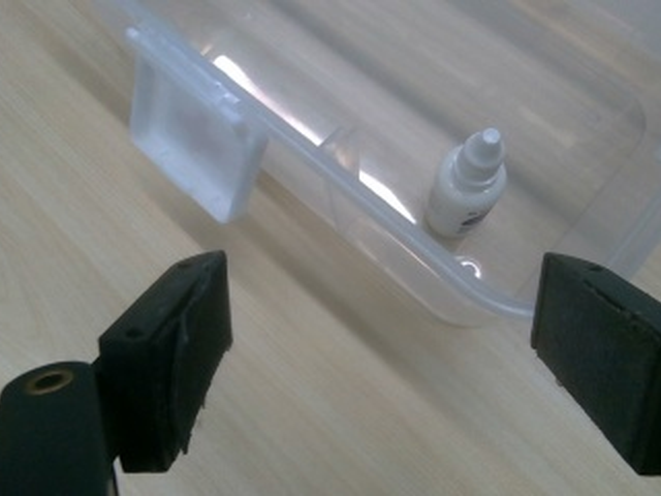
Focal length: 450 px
| nearer item, the point at (639, 172) vs the point at (81, 391) | The point at (81, 391). |
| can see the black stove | No. |
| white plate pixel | White plate not found. |
| sensor-to-point at (67, 215) distance | 26cm. |
| direct distance the small white dropper bottle at (467, 187)–the point at (451, 428) | 12cm. |
